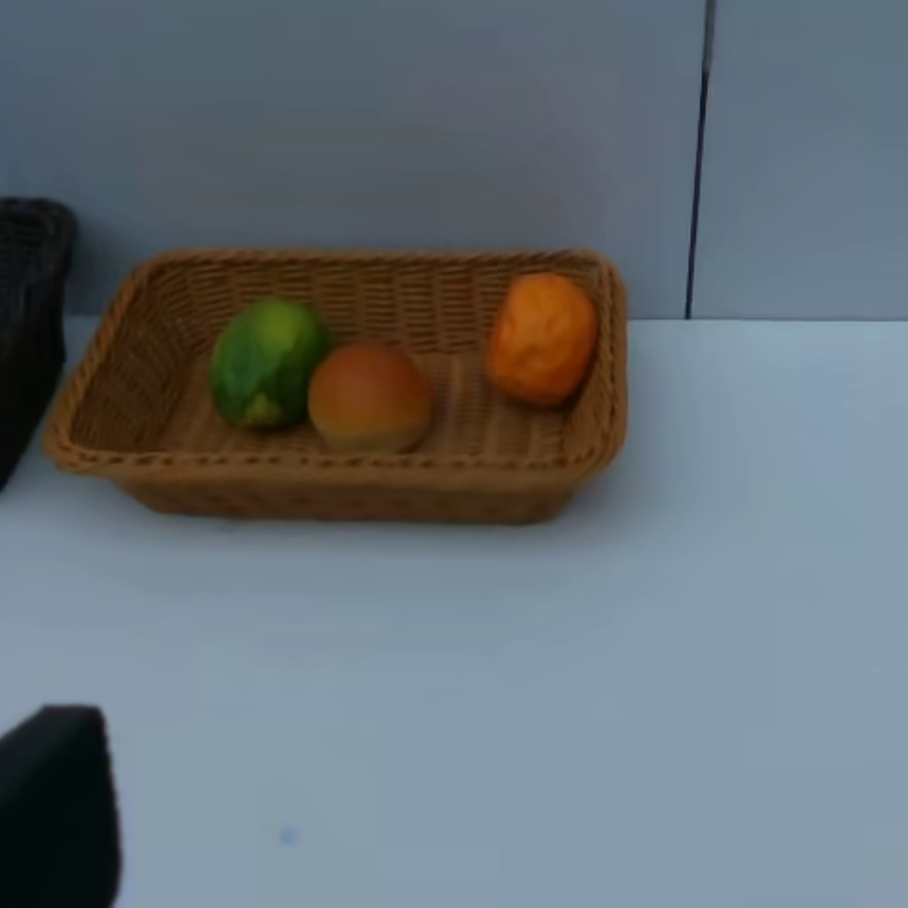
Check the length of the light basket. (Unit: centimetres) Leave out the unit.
29.4
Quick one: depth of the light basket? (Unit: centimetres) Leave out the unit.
55.0
